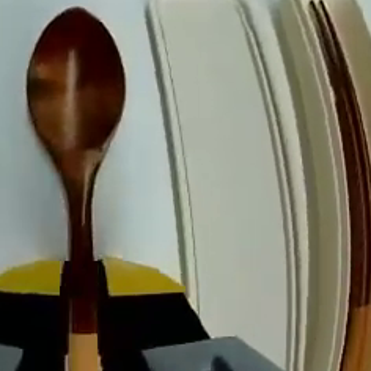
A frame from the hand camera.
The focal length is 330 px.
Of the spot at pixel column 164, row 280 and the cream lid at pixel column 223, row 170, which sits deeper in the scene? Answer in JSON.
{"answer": "cream lid at pixel column 223, row 170"}
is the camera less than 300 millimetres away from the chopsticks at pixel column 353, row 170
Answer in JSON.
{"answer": true}
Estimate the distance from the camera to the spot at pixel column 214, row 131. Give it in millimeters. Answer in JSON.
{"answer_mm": 148}
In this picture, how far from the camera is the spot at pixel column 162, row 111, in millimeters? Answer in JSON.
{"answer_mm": 142}
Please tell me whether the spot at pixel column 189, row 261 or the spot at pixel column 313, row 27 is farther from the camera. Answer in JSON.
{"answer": "spot at pixel column 313, row 27"}
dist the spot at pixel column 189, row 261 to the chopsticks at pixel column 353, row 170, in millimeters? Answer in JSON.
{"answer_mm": 97}
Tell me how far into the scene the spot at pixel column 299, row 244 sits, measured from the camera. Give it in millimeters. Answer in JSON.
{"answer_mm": 155}
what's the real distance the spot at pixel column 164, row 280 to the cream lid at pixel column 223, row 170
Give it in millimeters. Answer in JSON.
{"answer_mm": 63}
